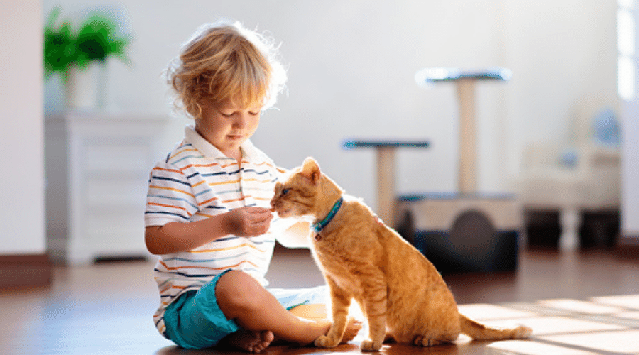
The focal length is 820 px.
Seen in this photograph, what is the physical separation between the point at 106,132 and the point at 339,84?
5.36ft

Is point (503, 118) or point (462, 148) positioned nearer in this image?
point (462, 148)

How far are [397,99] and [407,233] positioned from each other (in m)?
1.79

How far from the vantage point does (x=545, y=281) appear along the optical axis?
10.6 ft

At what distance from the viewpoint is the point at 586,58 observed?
5.56 meters

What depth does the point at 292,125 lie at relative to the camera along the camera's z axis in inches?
208

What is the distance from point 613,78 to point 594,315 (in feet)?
11.7

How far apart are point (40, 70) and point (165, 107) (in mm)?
1645

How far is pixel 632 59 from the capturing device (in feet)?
14.1

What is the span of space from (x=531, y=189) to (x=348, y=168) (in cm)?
119

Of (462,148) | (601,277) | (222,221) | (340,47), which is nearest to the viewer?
(222,221)

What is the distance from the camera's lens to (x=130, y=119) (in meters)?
4.44

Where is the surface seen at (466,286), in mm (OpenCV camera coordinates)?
(560, 414, 3105)

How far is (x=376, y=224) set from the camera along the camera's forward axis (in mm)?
1750

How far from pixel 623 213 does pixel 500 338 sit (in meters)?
2.78

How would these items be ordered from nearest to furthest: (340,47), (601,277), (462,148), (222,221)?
(222,221)
(601,277)
(462,148)
(340,47)

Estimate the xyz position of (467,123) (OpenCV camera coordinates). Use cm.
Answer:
(72, -26, 395)

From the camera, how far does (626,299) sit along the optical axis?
264 centimetres

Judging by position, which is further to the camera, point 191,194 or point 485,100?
point 485,100

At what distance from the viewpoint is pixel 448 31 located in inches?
219

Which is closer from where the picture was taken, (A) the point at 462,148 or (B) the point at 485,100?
(A) the point at 462,148

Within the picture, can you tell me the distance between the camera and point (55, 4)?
4895 millimetres

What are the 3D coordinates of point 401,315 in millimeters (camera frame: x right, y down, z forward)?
(176, 296, 1748)
